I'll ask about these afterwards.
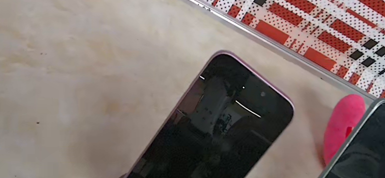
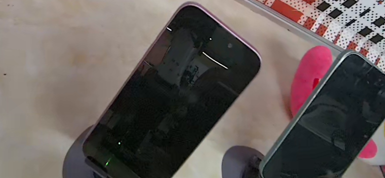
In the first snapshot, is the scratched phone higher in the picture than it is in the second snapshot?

no

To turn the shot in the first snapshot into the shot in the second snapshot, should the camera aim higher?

no

